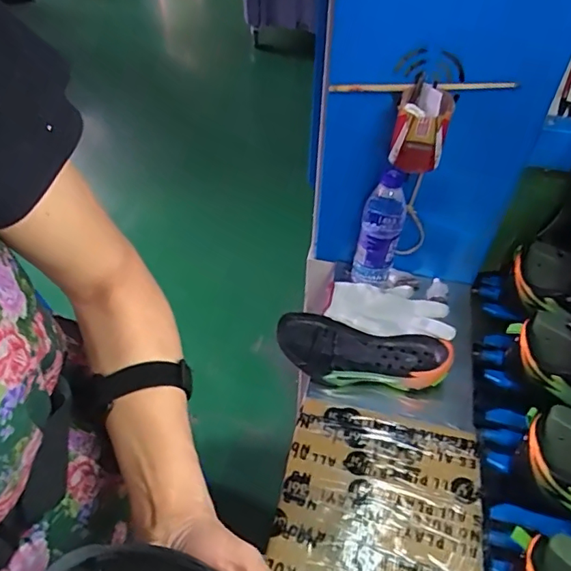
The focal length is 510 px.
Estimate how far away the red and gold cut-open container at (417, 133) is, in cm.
64.4
